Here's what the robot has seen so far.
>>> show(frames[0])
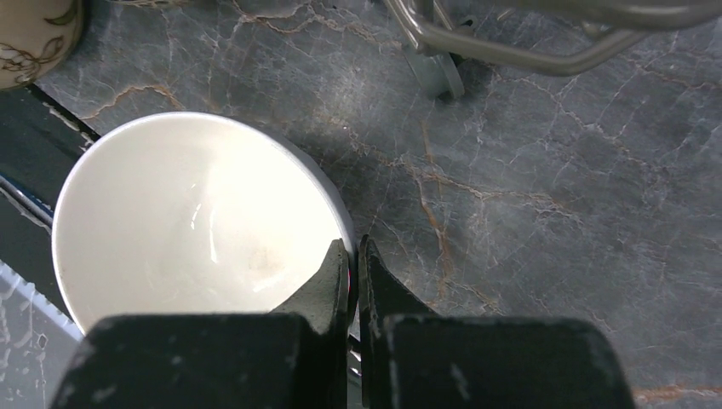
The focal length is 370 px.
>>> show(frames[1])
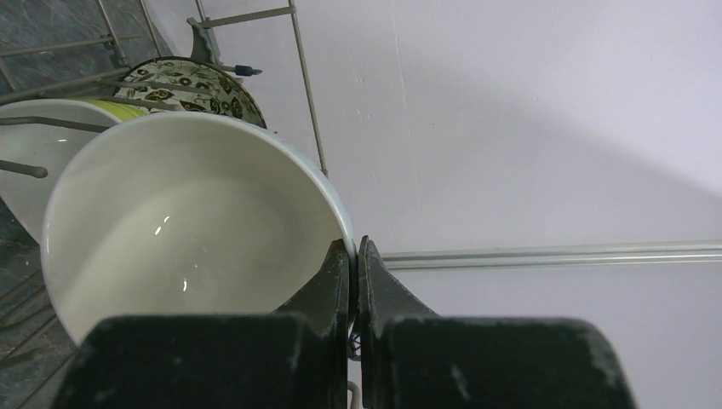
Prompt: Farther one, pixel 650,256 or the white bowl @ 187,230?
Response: pixel 650,256

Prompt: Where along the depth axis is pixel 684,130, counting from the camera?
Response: 0.466 m

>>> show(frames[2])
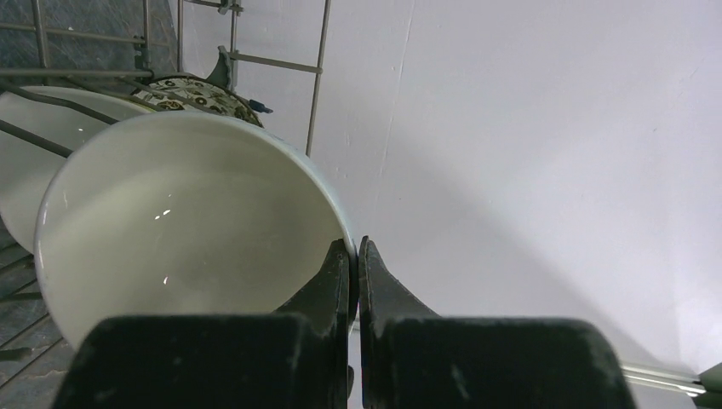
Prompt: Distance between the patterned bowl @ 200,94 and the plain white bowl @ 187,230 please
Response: 0.152 m

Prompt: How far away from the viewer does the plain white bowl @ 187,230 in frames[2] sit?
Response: 0.176 m

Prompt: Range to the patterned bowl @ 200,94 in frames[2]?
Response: 0.285 m

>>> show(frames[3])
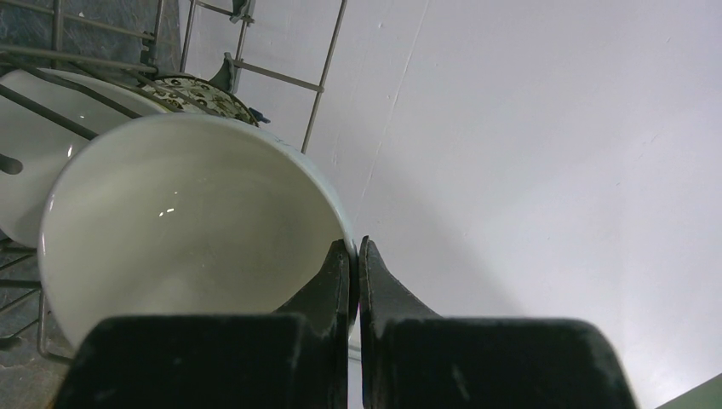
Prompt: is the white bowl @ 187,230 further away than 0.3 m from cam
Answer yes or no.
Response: no

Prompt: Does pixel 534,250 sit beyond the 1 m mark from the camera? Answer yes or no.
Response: no

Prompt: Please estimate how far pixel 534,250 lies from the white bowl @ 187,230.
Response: 0.498 m

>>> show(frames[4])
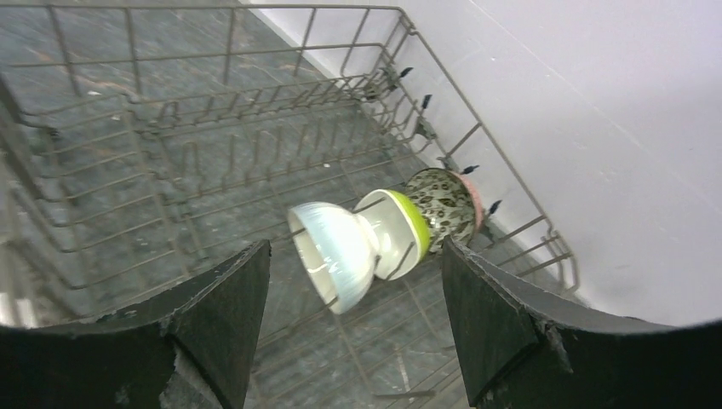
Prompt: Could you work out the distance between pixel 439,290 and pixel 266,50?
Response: 0.492 m

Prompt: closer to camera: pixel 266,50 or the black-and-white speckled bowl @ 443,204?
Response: the black-and-white speckled bowl @ 443,204

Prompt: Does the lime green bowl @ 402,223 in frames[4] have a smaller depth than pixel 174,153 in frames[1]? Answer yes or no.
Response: no

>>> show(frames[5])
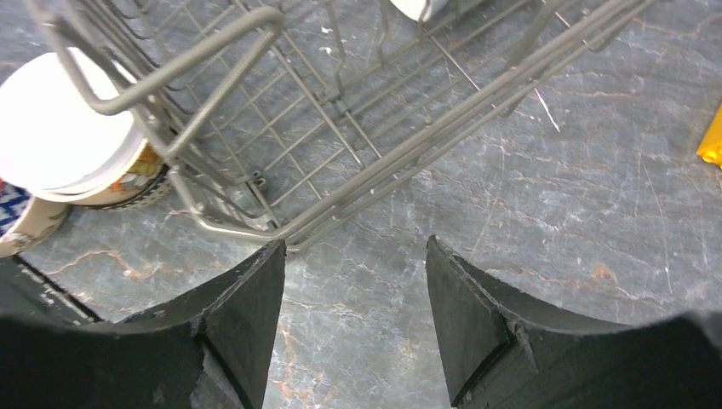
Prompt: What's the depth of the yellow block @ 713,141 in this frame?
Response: 0.323 m

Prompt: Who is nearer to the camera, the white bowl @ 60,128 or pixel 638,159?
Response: the white bowl @ 60,128

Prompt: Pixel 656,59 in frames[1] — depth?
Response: 0.400 m

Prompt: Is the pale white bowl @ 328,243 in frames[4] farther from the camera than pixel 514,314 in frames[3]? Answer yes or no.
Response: no

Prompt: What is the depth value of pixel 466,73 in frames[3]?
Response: 0.396 m

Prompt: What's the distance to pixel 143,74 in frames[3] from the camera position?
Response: 0.279 m

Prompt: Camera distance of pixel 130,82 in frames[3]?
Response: 0.273 m

